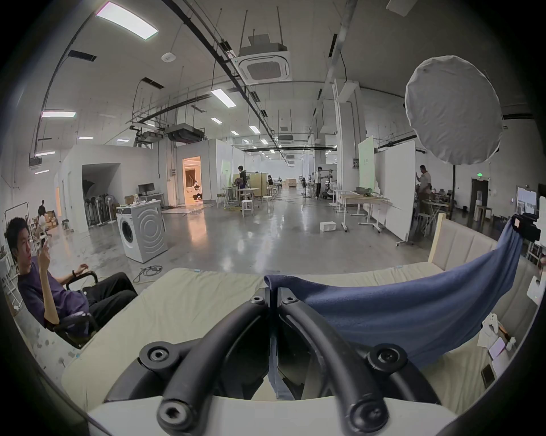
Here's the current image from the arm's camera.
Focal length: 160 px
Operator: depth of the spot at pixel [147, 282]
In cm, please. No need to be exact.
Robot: Depth: 141 cm.
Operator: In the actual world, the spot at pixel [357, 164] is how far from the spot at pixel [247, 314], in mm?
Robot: About 6173 mm.
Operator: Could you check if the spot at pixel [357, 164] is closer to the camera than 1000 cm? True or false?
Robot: True
